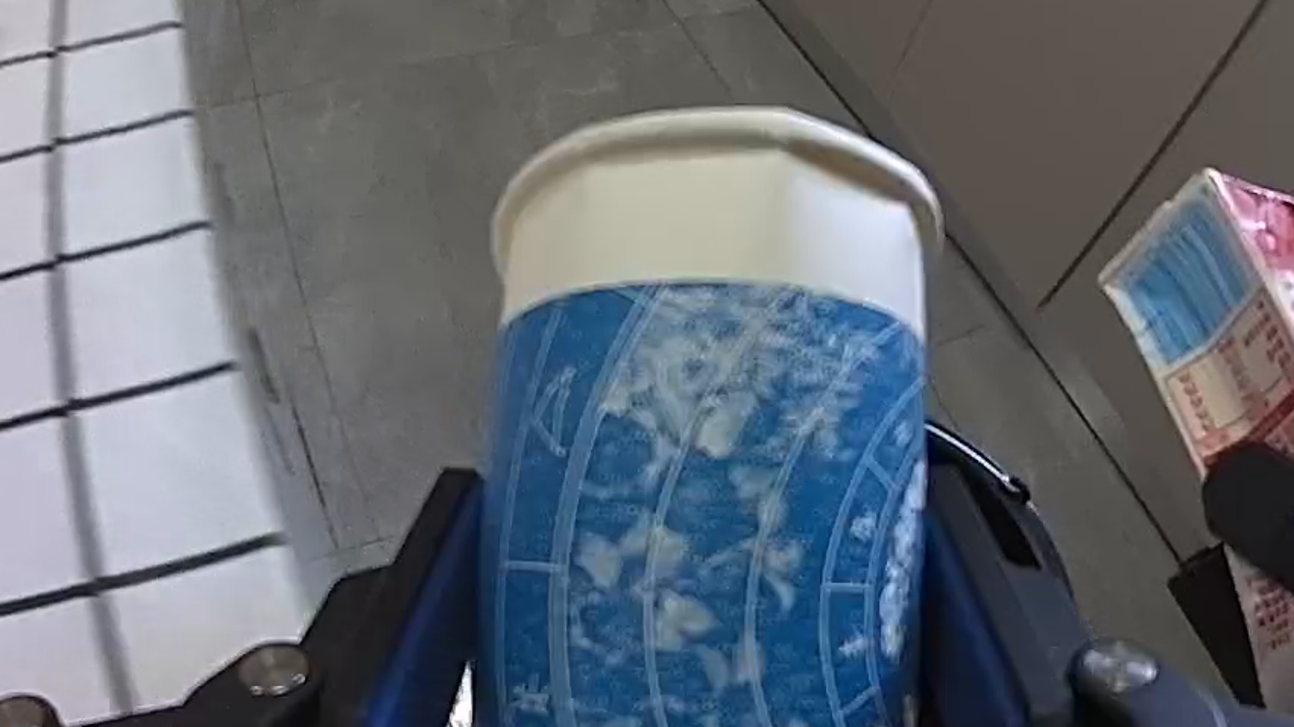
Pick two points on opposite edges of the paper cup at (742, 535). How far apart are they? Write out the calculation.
Real size: about 4.7 cm
Edges: (483, 522), (920, 544)
Apparent size = sqrt((920 - 483)^2 + (544 - 522)^2) = 438 px
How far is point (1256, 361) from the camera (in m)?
0.14
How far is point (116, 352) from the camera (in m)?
0.16
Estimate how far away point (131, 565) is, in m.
0.14
